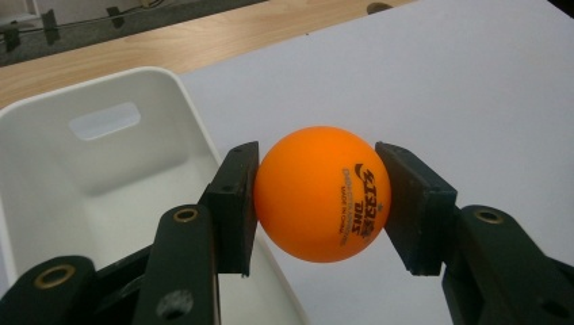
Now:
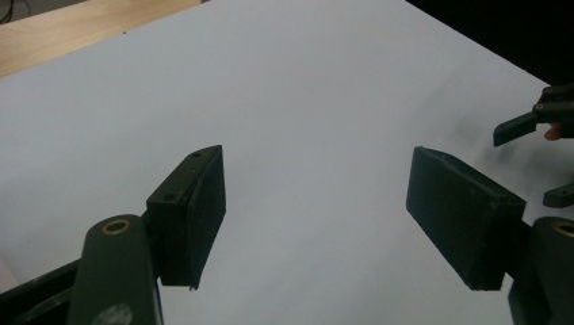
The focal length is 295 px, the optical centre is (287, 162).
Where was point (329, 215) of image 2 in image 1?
hidden
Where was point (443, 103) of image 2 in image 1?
out of view
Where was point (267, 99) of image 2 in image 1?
[431, 119]
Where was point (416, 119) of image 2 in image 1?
out of view
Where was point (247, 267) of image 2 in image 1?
[405, 277]
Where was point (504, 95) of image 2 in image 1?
out of view
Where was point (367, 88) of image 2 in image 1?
[536, 126]
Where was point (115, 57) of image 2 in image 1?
[299, 56]
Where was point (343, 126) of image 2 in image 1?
[506, 162]
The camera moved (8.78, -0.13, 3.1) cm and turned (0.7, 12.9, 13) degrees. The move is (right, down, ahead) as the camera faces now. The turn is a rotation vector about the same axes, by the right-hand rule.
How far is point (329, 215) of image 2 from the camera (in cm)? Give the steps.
In image 1: hidden, so can't triangulate
Estimated depth ~ 25.1 cm
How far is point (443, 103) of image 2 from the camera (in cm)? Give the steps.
In image 1: out of view, so can't triangulate
Estimated depth ~ 35.8 cm
